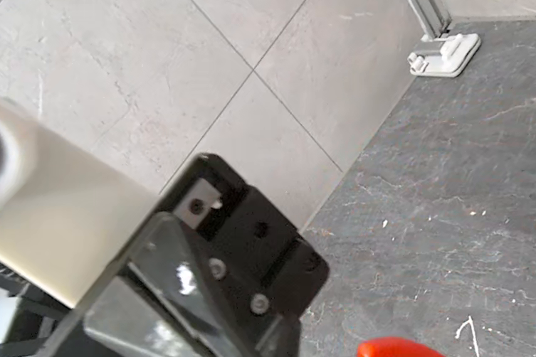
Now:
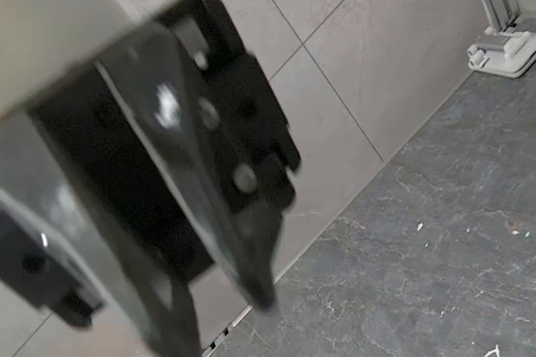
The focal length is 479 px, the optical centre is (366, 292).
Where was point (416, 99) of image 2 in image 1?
[366, 110]
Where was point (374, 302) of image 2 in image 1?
[350, 300]
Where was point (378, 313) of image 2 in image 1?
[356, 310]
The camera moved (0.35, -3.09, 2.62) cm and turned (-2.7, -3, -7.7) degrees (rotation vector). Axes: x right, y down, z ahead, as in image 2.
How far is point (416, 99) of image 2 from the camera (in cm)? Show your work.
Same point in image 1: (366, 110)
Lens distortion: small, but non-square pixels can throw off triangulation
Estimated depth ≈ 77.3 cm
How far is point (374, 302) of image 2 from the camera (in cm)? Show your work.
Same point in image 1: (350, 300)
Lens distortion: small
Corrected for the turn = (350, 300) rotated by (2.7, 3, 7.7) degrees = (376, 277)
Shift in y = 277 − 302 = -25 px
Pixels from centre = 277 − 292 = -15 px
Depth = (focal length × move down − pixels from centre × move ahead) ÷ shift = (479 × (-3.09) − (-15) × 2.62) ÷ (-25) = (-1480.11 − (-39.3)) ÷ (-25) = -1440.81 ÷ (-25) = 57.6 cm
